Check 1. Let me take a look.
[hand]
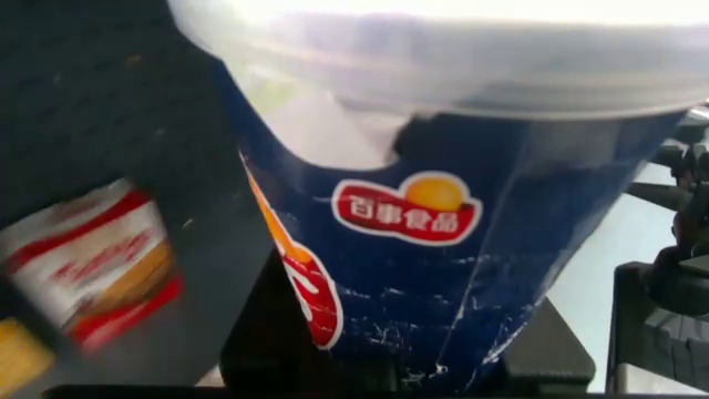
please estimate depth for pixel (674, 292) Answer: 45.7 centimeters
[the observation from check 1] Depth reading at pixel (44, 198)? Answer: 25.8 centimeters
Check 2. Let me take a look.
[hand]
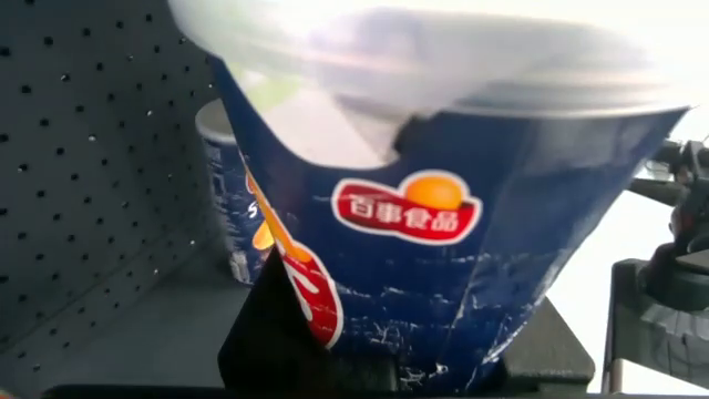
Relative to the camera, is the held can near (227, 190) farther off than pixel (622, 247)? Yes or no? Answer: No
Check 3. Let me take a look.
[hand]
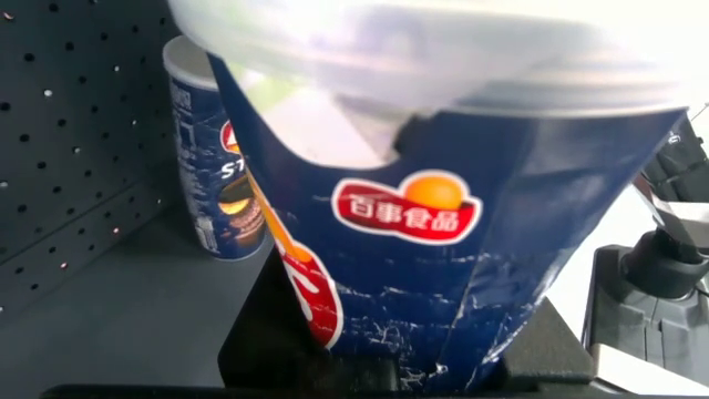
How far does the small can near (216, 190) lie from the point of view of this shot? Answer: 27.6 centimeters
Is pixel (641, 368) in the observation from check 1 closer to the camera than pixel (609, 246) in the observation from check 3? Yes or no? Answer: Yes
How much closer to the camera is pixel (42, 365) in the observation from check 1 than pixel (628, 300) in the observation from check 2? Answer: 18.2 centimeters
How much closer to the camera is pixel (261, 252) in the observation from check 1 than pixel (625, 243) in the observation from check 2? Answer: 13.9 centimeters
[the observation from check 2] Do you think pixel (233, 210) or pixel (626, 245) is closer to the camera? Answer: Pixel (233, 210)
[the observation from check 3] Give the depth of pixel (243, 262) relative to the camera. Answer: 34.4 centimeters
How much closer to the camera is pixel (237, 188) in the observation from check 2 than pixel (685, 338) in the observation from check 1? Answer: 15.0 centimeters
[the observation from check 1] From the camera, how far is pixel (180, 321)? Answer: 36.4 centimeters
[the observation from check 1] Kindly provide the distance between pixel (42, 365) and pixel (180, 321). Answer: 10.7 centimeters
